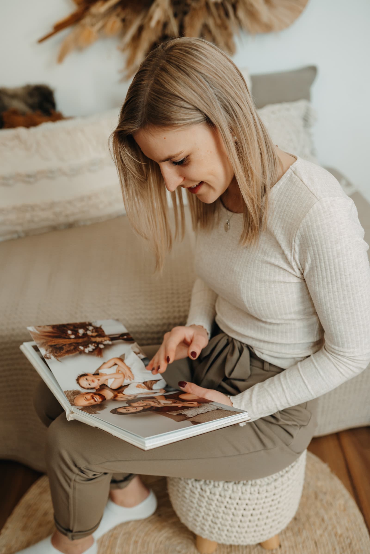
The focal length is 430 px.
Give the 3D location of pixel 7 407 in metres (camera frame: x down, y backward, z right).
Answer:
(0.35, -1.15, -0.48)

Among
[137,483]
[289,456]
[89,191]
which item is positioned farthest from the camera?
[89,191]

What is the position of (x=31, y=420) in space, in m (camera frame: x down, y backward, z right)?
(0.39, -1.15, -0.41)

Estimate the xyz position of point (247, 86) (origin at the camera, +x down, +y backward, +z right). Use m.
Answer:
(-0.29, -0.65, 0.09)

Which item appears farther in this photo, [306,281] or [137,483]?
[137,483]

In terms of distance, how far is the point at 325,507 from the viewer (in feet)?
3.40

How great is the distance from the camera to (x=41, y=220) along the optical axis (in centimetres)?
143

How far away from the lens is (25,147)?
1.37 m

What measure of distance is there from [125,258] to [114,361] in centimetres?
51

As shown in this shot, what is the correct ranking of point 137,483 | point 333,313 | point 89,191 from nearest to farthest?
point 333,313 → point 137,483 → point 89,191

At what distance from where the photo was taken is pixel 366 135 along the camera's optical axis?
5.57 ft

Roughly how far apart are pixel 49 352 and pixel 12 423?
0.55 metres

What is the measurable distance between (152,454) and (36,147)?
1056mm

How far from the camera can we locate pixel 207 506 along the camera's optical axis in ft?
2.75

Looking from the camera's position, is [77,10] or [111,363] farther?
[77,10]

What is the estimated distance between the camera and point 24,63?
162 centimetres

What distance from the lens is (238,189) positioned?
0.79 metres

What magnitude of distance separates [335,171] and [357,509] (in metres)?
1.14

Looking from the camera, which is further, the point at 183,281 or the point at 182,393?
the point at 183,281

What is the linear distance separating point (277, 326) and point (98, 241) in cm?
76

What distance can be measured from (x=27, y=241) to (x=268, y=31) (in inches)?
45.3

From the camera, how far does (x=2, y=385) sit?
3.68 ft

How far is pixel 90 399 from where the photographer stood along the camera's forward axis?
67cm
